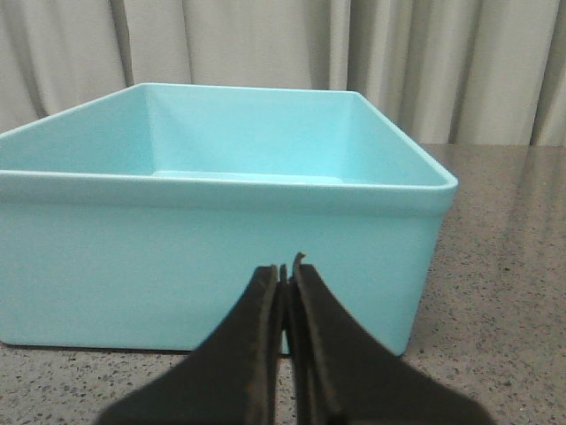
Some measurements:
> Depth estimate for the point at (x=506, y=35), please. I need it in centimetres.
approx. 64.9 centimetres
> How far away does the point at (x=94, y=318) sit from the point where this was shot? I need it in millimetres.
approx. 216 millimetres
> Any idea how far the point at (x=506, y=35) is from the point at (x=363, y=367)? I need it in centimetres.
approx. 71.2 centimetres
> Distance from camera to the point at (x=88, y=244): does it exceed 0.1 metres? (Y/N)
Y
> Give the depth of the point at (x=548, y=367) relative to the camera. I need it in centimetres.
approx. 22.8 centimetres
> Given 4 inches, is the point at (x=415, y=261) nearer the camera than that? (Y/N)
N
